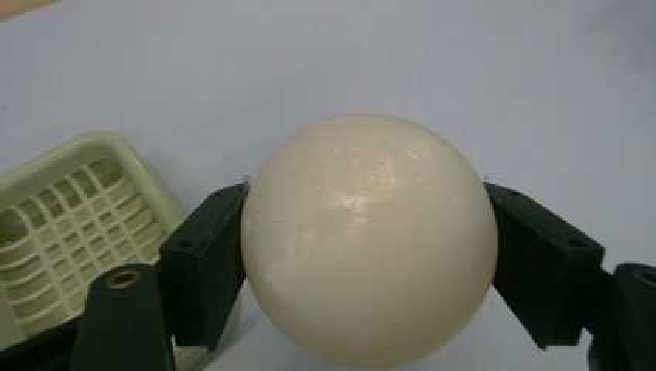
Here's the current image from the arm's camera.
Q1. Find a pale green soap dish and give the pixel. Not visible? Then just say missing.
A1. (73, 224)

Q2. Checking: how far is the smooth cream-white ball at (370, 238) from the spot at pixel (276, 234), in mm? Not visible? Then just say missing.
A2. 22 mm

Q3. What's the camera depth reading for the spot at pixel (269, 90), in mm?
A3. 227 mm

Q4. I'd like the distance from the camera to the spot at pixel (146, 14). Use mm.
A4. 259 mm

